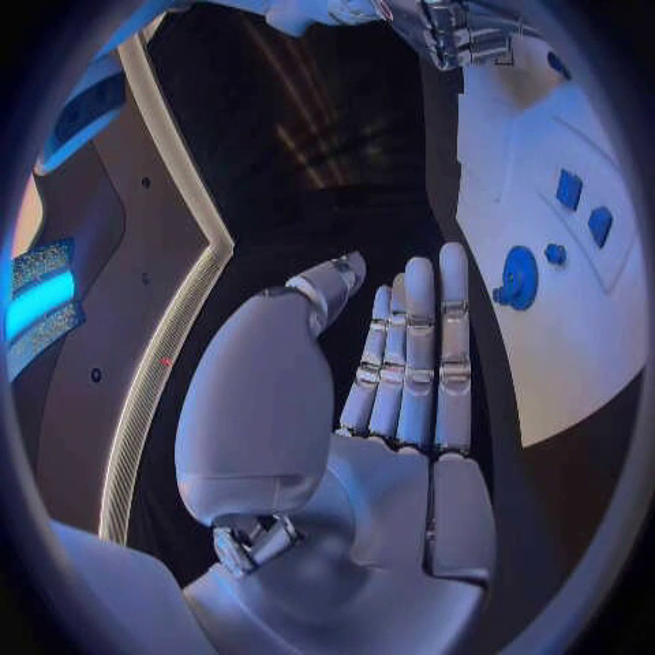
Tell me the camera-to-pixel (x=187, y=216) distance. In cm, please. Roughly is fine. About 114 cm
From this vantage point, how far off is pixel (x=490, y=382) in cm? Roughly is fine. About 23 cm
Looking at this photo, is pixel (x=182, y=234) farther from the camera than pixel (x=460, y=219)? Yep
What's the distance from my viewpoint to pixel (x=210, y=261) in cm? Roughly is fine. About 139 cm
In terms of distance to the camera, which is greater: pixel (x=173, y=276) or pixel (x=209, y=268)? Pixel (x=209, y=268)
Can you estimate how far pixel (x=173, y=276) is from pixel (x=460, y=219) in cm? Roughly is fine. About 174 cm
